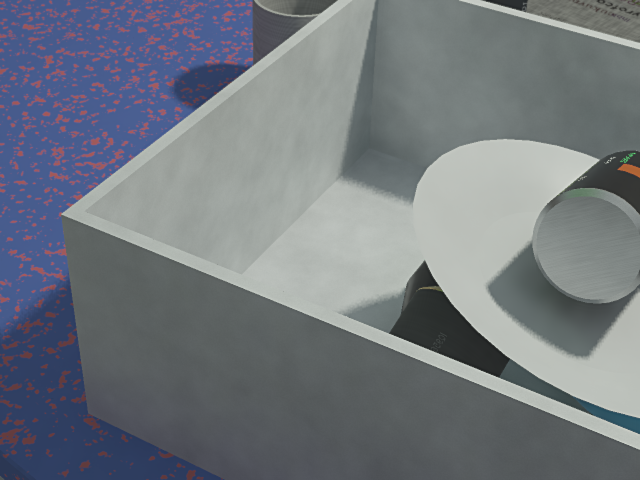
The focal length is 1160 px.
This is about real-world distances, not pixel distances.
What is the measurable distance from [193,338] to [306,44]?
0.29 meters

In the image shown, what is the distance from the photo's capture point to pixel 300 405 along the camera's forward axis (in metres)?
0.67

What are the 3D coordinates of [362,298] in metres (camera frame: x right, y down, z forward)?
(0.033, 0.045, 0.894)

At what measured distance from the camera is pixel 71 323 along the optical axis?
867 millimetres

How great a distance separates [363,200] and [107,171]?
22.8cm

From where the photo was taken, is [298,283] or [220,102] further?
[298,283]

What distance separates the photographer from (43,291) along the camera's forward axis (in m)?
0.90

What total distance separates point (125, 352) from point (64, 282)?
19.0cm

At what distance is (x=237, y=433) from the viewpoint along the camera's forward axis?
2.357 ft

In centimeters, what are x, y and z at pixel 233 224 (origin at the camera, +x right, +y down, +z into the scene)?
(-6.5, -1.2, 87.2)

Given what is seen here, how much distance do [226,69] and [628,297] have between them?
1.770 ft

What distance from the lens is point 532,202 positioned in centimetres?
82.0

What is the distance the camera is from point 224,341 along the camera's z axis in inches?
26.61

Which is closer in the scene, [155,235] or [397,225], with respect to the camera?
[155,235]

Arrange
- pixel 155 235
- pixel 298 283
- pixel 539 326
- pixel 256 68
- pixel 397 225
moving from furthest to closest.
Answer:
pixel 397 225
pixel 298 283
pixel 256 68
pixel 155 235
pixel 539 326

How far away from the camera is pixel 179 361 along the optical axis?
0.71 m

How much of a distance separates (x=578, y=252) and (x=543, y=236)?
0.02 metres

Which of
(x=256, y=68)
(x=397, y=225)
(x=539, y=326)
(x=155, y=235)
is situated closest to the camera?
(x=539, y=326)

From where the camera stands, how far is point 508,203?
0.81 m

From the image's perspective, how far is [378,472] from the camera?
66.8 centimetres

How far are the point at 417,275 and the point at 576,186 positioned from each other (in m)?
0.16

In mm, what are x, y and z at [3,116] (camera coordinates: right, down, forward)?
(-298, -116, 1091)

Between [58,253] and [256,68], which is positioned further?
[58,253]
